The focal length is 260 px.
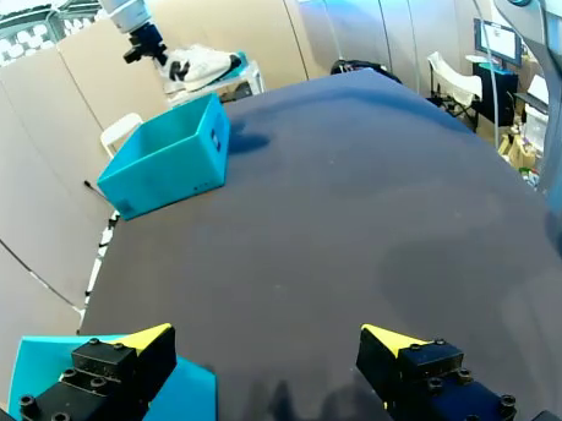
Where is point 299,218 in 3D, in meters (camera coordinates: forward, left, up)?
(0.445, -0.032, -0.014)

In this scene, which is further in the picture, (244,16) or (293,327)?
(244,16)

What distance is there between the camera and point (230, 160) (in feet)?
2.175

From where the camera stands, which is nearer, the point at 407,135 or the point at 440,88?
the point at 407,135

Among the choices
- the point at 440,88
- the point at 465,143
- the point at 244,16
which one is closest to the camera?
the point at 465,143

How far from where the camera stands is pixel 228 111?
987 millimetres

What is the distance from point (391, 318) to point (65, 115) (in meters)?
2.572

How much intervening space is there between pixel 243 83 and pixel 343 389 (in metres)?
2.244

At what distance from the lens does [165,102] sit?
242.7 cm

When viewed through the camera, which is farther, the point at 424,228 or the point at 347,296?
the point at 424,228

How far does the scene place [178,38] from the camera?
6.506ft

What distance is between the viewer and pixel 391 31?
5.724 feet

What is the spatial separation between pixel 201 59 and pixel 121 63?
2276mm

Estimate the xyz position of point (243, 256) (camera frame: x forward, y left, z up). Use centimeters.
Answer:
(41.6, 6.2, -7.5)

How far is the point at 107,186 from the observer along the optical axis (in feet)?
1.720

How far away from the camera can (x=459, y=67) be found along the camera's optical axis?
6.044 ft

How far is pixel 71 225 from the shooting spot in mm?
1482

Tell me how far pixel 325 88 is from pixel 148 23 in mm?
665

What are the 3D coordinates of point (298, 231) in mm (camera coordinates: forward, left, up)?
(424, -28, -35)

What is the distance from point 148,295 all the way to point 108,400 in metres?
0.418

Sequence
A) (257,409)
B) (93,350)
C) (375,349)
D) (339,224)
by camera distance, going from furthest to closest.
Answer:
(339,224) → (257,409) → (375,349) → (93,350)

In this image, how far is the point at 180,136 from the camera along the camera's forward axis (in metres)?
0.847

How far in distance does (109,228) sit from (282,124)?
1991mm
